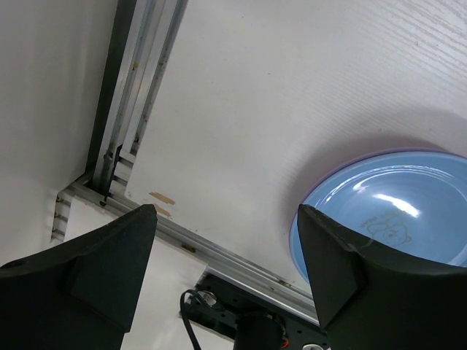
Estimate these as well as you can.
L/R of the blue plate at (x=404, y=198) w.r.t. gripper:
right
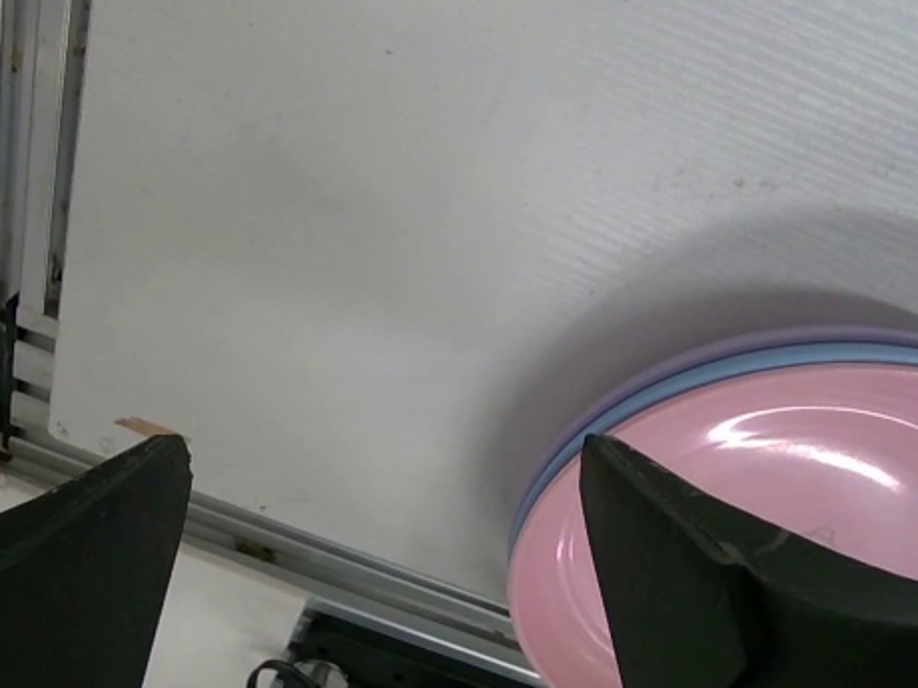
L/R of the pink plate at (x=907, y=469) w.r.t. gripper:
right
